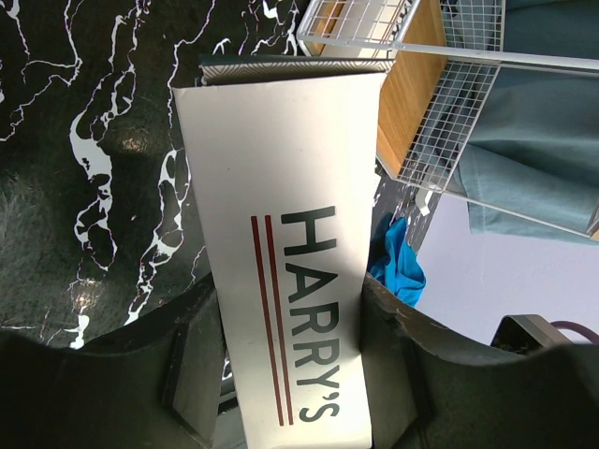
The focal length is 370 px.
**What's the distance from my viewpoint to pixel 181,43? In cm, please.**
20.1 centimetres

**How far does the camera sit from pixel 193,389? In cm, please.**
8.2 centimetres

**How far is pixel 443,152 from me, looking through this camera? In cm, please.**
50.5 centimetres

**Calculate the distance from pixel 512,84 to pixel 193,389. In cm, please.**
54.4 centimetres

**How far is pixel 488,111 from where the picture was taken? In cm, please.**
48.8 centimetres

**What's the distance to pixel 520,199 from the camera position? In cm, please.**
49.0 centimetres

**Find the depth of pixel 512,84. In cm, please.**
47.4 centimetres

